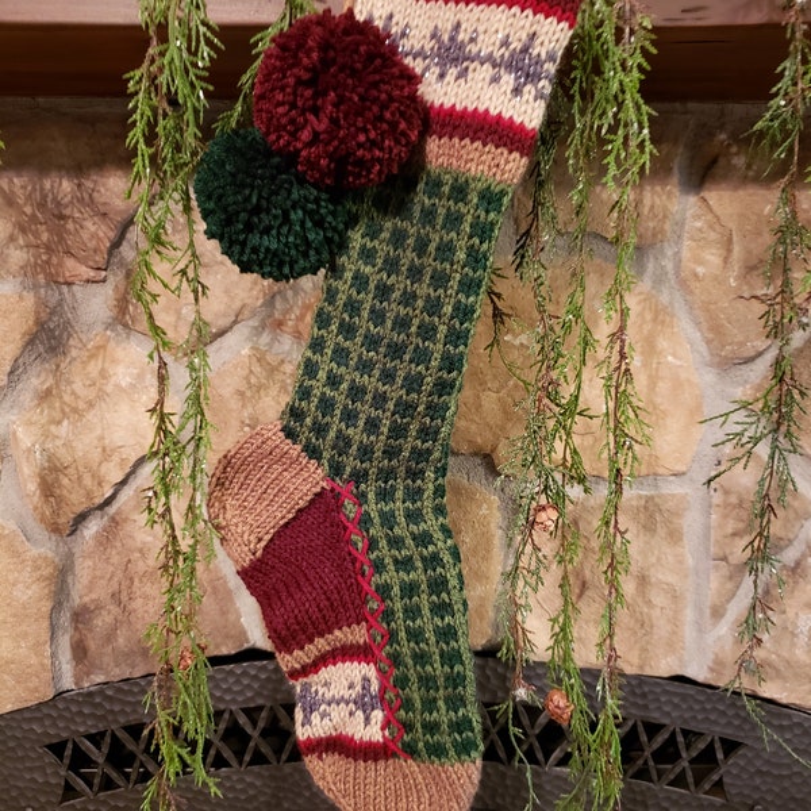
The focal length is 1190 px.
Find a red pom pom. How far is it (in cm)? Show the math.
Position in the image: (338, 100)
Opposite edges: (285, 31), (392, 172)
Size in pixels = sqrt((392 - 285)^2 + (172 - 31)^2) = 177 px
True size: about 12.0 cm
Distance = focal length * true size / size in pixels = 1190 * 12.0 / 177 = 80.7 cm
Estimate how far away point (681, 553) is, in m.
1.076
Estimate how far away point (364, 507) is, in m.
0.896
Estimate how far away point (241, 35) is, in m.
0.860
